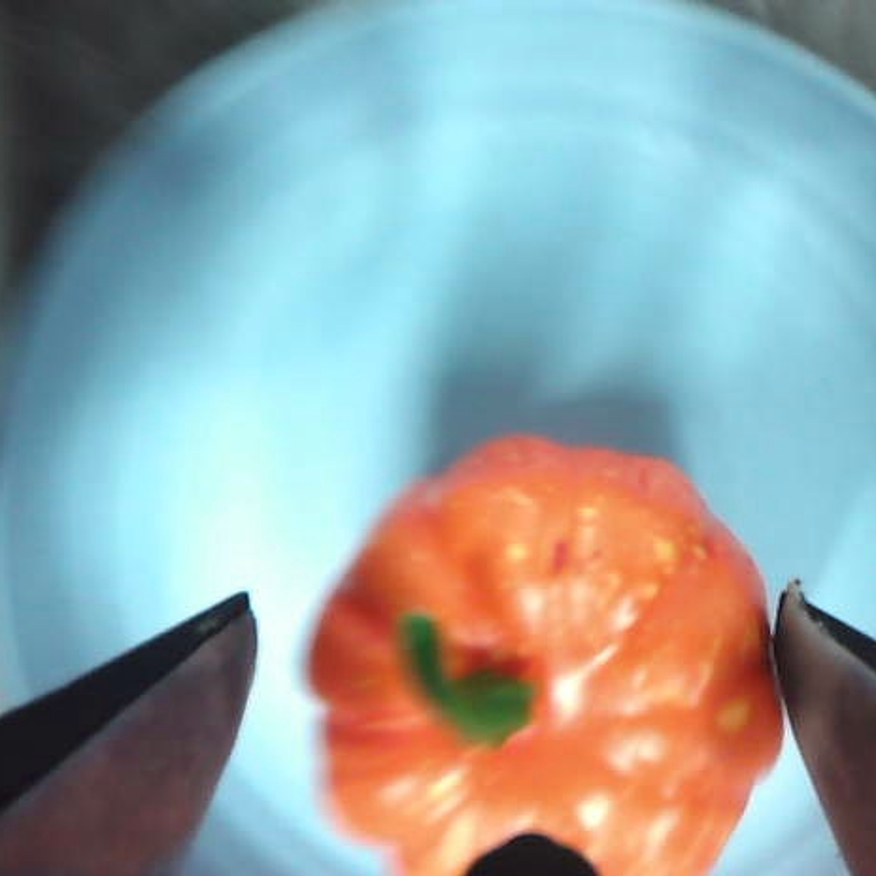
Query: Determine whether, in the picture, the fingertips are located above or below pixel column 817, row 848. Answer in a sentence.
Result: The fingertips appear above pixel column 817, row 848 in the picture.
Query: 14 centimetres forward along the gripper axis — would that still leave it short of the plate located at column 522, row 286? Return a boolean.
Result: false
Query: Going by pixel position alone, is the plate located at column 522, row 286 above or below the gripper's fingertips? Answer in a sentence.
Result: The plate located at column 522, row 286 appears above the gripper's fingertips in the 2D image.
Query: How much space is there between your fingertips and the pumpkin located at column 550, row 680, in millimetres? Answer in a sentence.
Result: The distance separating the pumpkin located at column 550, row 680 from the fingertips is 13 millimetres.
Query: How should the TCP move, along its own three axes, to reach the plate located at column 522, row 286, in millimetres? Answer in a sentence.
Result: Measured from the fingertips in gripper coordinates, the plate located at column 522, row 286 lies 1 millimetre to the right, 41 millimetres up and 59 millimetres forward.
